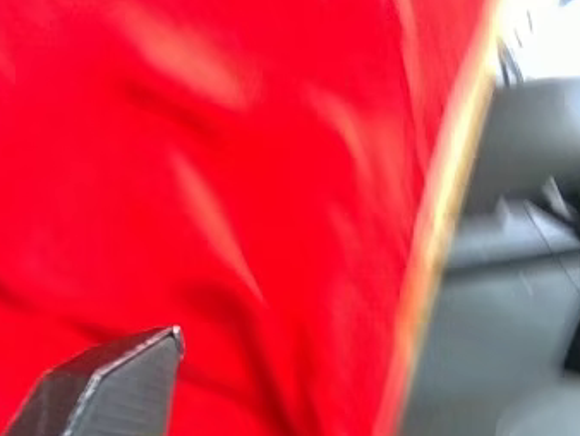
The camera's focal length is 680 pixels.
| depth to the spot at pixel (268, 26) | 22 centimeters |
| the spot at pixel (361, 84) camera range | 22 centimeters |
| the spot at pixel (230, 153) distance to camera | 19 centimeters |
| measured distance the spot at pixel (345, 31) to the spot at pixel (230, 153) | 7 centimeters |
| distance camera to the spot at pixel (397, 59) | 23 centimeters |
| the spot at pixel (105, 393) z distance from camera | 7 centimeters |
